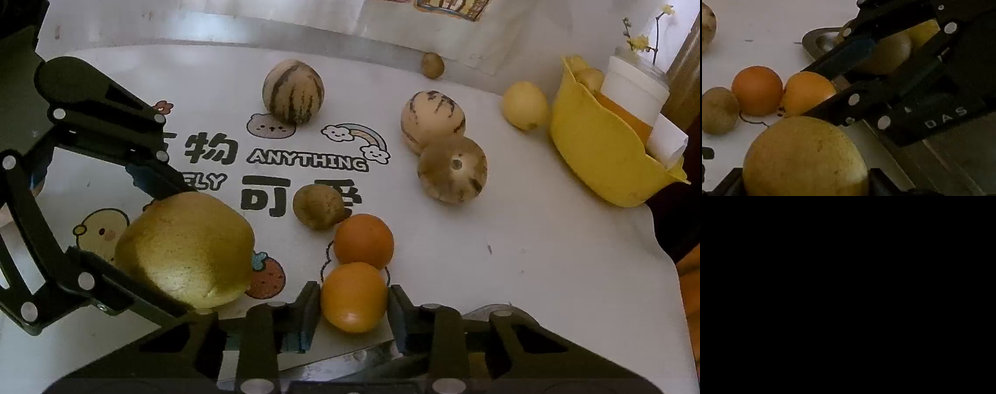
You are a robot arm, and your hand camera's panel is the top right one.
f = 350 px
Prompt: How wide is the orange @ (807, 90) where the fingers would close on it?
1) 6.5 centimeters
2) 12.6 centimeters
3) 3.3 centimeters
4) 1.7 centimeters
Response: 3

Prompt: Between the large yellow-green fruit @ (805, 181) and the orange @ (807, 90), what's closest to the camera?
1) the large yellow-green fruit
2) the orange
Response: 1

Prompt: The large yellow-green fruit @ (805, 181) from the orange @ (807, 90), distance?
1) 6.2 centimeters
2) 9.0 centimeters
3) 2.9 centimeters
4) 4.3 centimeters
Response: 2

